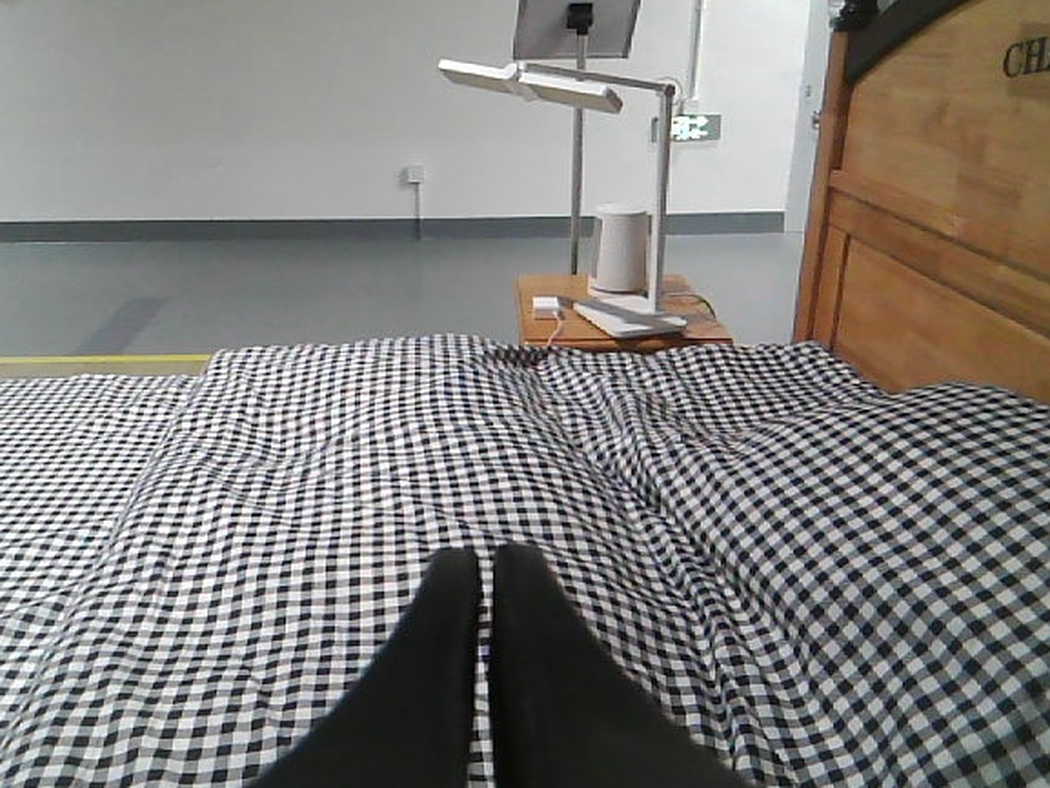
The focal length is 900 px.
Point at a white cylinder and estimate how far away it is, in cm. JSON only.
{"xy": [621, 248], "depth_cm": 191.2}
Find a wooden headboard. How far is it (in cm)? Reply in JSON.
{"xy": [939, 197], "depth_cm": 114.0}
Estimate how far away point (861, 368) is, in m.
1.398
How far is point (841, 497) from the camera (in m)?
0.819
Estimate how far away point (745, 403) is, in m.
1.302
